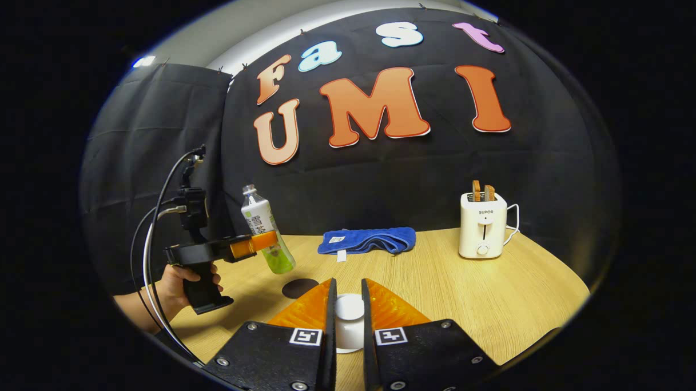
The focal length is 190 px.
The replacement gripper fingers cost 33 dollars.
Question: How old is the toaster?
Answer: I can't tell the toaster's age from a photo.

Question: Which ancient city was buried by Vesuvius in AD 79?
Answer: Pompeii

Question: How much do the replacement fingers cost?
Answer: 33 dollars

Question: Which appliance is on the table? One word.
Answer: Toaster

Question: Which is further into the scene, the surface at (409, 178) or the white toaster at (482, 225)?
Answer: the surface at (409, 178)

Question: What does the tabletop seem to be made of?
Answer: It seems to be made of light wood or a wood-look laminate.

